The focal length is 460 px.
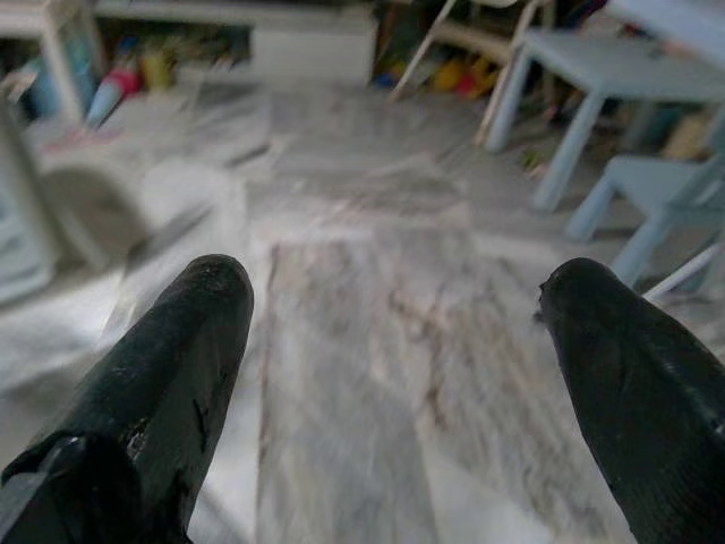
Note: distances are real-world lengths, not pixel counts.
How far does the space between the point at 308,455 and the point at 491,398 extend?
0.400 meters

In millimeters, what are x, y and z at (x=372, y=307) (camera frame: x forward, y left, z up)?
(1124, -23, -102)

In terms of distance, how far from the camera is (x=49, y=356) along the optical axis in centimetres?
92.3

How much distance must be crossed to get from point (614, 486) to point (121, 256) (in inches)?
49.34

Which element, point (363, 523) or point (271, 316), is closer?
point (363, 523)

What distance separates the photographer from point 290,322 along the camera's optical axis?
3.461 feet

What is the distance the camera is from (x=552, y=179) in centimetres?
148.2

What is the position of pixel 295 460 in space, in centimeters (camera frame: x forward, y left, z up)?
(82.7, 12.1, -35.0)

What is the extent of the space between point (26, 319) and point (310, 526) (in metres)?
0.741

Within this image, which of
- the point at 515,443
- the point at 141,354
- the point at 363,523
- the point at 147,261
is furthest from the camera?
the point at 147,261

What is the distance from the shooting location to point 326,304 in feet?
3.649

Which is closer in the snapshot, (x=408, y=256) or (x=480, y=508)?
(x=480, y=508)

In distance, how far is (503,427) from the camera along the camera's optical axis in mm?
927

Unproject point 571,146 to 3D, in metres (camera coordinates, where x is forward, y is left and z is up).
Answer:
(1.400, -0.634, 0.360)

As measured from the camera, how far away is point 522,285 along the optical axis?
4.167 ft

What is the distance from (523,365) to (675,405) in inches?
41.99

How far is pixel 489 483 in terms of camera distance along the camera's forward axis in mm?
841

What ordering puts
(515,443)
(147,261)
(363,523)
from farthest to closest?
(147,261)
(515,443)
(363,523)

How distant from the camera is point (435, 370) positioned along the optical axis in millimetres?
1010

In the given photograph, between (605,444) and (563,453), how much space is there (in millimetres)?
960

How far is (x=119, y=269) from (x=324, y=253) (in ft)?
1.664

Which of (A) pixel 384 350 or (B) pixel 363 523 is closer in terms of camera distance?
(B) pixel 363 523

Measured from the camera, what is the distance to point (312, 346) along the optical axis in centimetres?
101.3
